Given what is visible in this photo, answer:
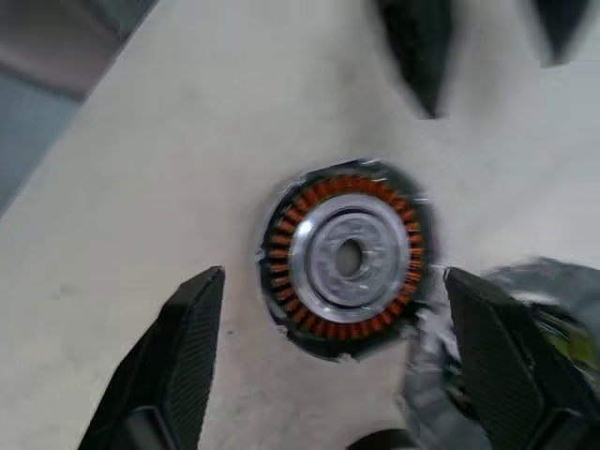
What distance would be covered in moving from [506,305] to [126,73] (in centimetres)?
16.8

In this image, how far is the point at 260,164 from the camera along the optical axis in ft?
0.587

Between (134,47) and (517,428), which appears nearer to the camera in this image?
(517,428)

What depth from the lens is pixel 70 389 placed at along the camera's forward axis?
0.157 metres

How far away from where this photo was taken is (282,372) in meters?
0.187

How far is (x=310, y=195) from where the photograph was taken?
171mm

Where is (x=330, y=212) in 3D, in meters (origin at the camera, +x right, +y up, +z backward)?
(0.016, 0.004, -0.171)

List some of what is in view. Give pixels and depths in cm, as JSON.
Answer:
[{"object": "housing", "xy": [347, 258], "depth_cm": 17.9}]

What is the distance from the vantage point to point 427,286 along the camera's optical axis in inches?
7.40

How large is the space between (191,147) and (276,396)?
13.0 centimetres

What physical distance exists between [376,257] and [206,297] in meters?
0.106

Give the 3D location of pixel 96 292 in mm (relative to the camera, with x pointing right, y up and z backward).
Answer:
(-87, -31, -159)

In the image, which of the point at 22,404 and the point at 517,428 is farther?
the point at 22,404

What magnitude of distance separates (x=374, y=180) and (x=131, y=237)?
4.56 inches

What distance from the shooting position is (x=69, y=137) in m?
0.156

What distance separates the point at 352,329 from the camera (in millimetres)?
179

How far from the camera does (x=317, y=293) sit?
0.173 m
